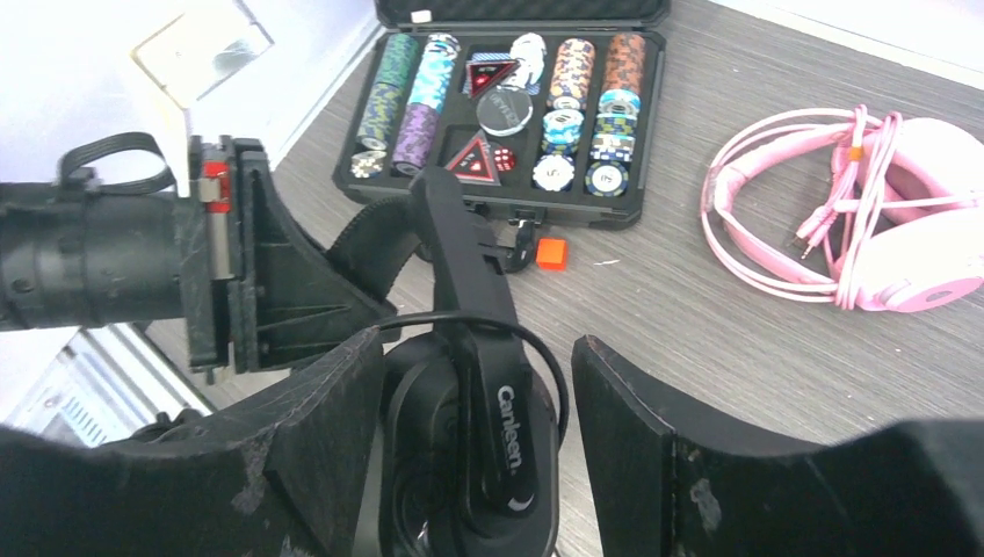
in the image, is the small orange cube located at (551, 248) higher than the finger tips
Yes.
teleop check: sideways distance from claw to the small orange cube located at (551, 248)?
Around 7.0 centimetres to the right.
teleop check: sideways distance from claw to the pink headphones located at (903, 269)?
Around 31.0 centimetres to the right.
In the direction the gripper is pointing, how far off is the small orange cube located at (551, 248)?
It's 26.6 centimetres.
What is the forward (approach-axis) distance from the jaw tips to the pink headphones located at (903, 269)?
Approx. 15.9 centimetres.
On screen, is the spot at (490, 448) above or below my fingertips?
The spot at (490, 448) appears below the fingertips in the photo.
